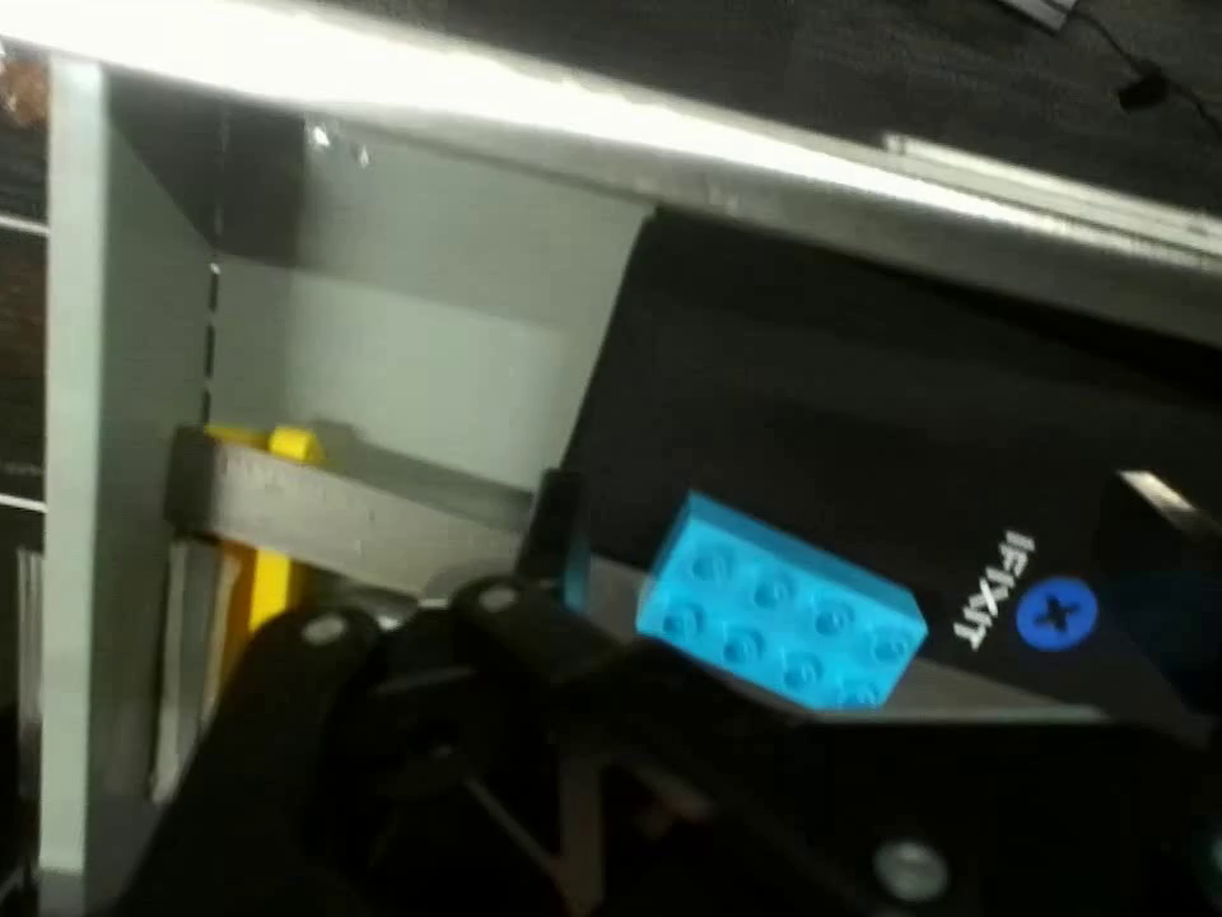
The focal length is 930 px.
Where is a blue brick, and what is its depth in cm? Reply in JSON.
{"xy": [759, 603], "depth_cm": 23.1}
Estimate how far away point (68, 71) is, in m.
0.179
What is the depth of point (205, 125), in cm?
23.0
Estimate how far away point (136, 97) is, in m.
0.194
